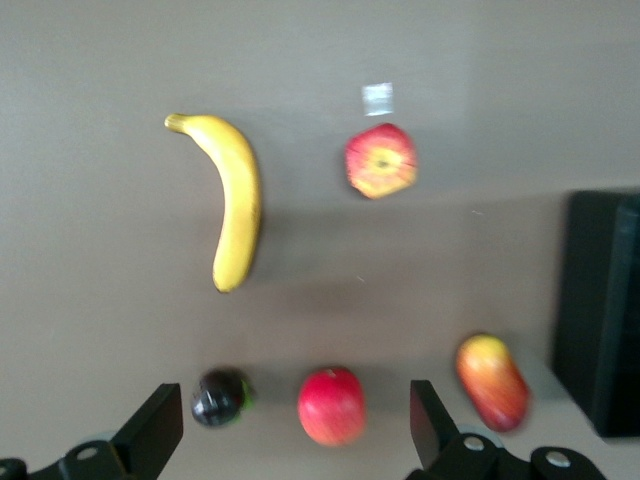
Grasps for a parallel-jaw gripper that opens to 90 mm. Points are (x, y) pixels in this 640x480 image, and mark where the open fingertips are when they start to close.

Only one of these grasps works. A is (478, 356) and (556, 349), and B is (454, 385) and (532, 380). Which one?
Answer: B

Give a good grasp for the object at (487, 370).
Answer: [[458, 396], [525, 364]]

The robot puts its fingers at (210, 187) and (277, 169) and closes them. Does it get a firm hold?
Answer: Yes

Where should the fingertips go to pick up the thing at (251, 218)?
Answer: [[217, 202], [272, 189]]

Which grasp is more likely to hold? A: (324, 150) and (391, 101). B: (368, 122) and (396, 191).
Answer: B

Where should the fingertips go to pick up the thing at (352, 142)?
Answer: [[365, 205], [389, 113]]

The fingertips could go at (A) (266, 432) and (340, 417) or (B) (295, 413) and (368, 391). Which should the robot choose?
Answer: B

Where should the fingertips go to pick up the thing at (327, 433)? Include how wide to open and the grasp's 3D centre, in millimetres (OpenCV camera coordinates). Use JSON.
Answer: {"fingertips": [[291, 404], [371, 403]], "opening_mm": 90, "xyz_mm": [9, 180, 437]}

